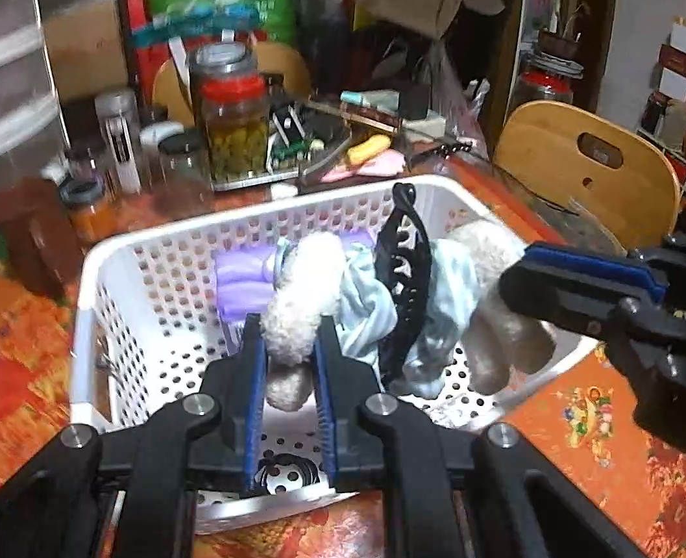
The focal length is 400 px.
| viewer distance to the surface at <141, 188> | 540 millimetres |
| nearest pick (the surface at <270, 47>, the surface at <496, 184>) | The surface at <496, 184> |
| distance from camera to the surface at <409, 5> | 689 millimetres |
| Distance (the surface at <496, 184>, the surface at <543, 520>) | 658 millimetres |
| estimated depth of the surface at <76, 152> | 454 millimetres |
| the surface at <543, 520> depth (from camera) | 56 millimetres |
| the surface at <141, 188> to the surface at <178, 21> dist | 546 millimetres |
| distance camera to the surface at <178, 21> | 765 millimetres |
